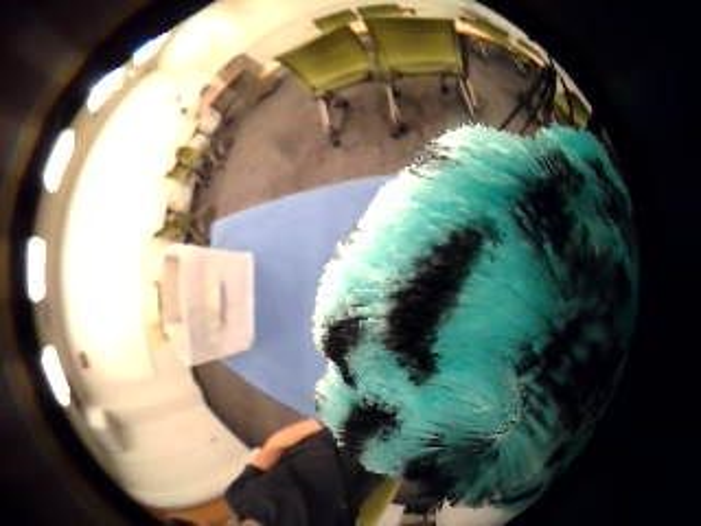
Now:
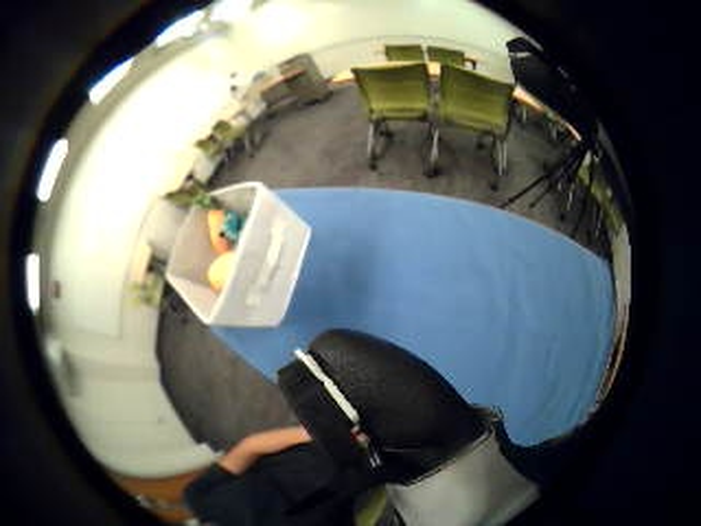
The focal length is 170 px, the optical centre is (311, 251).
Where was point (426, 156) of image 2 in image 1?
[387, 116]
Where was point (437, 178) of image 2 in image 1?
[404, 135]
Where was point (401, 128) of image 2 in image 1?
[355, 94]
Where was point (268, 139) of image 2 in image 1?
[232, 145]
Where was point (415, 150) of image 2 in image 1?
[376, 112]
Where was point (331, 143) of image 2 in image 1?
[291, 131]
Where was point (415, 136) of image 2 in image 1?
[371, 98]
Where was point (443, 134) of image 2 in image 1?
[401, 88]
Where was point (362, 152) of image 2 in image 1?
[320, 132]
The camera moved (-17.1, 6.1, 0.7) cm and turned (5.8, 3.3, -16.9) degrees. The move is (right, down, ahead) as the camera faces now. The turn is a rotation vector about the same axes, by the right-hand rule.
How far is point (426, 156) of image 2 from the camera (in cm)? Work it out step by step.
Same point in image 1: (387, 116)
Lens distortion: too large to triangulate
Depth ~ 109.5 cm
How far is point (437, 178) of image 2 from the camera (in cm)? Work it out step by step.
Same point in image 1: (404, 135)
Lens distortion: too large to triangulate
Depth ~ 100.2 cm
